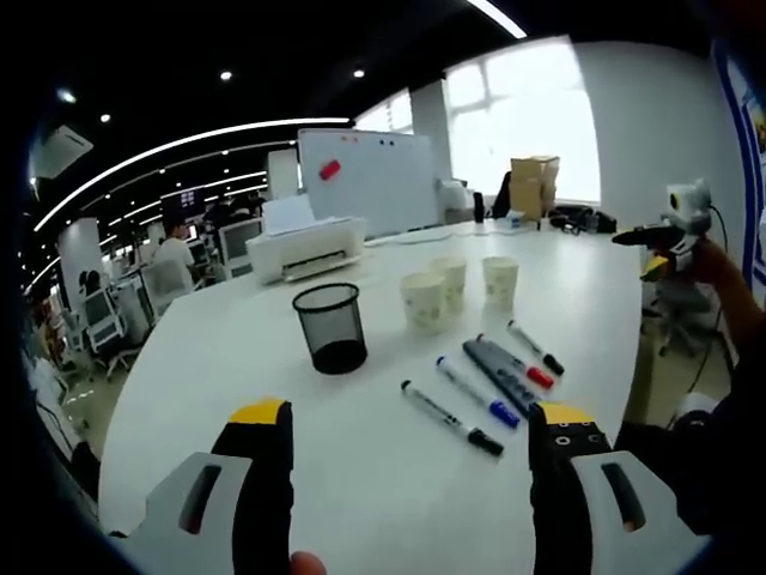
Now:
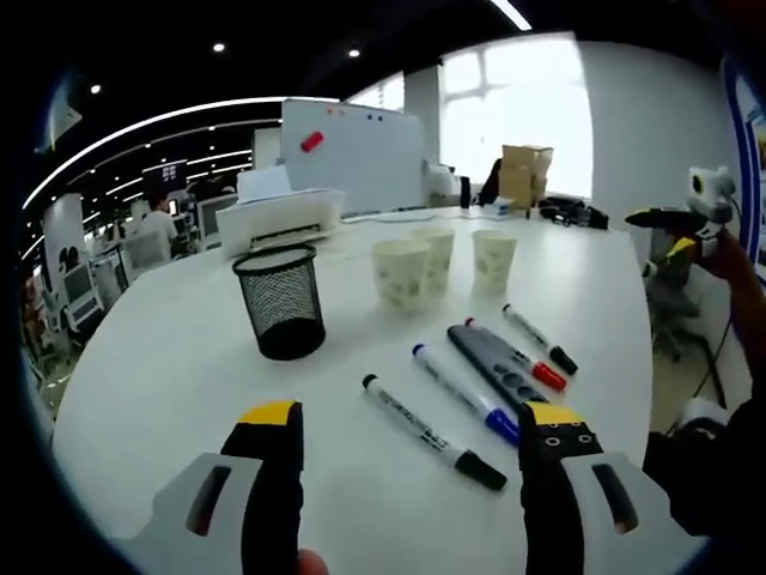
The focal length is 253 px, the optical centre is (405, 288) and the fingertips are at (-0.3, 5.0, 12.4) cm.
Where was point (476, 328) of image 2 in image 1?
[485, 342]
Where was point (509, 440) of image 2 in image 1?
[508, 423]
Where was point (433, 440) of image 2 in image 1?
[452, 422]
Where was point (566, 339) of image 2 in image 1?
[566, 347]
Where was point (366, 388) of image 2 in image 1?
[404, 390]
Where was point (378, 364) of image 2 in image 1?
[411, 373]
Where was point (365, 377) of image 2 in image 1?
[403, 382]
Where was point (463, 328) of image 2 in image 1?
[475, 342]
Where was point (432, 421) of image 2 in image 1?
[452, 411]
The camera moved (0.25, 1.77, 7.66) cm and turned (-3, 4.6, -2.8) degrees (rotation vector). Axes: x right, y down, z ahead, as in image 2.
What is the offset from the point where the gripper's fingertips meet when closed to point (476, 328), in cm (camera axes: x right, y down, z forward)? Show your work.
Match in image 1: (485, 342)
Lens distortion: too large to triangulate
Depth ≈ 26.3 cm
Right of the camera ≈ 7.8 cm
Down from the camera ≈ 4.4 cm
From the fingertips = (right, down, depth) - fingertips = (7.8, 4.4, 26.3) - (-0.3, 5.0, 12.4) = (8.1, -0.6, 13.9) cm
Between the fingers? no
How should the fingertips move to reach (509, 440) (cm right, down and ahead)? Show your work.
Match in image 1: (508, 423)
Lens distortion: large, but it has little effect on this depth
Without the rotation = (508, 423) rotated by (3, -4.6, 2.8) degrees = (477, 407)
Disparity in y = 407 - 440 = -33 px
Pixels from centre = 407 - 288 = 119 px
Depth = (focal length * move down - pixels from centre * move ahead) / disparity = (253 * 1.77 - 119 * 7.66) / (-33) = (447.81 - 911.54) / (-33) = -463.73 / (-33) = 14.1 cm
Right of the camera ≈ 7.2 cm
Down from the camera ≈ 10.5 cm
From the fingertips = (right, down, depth) - fingertips = (7.2, 10.5, 14.1) - (-0.3, 5.0, 12.4) = (7.5, 5.5, 1.7) cm
Between the fingers? no
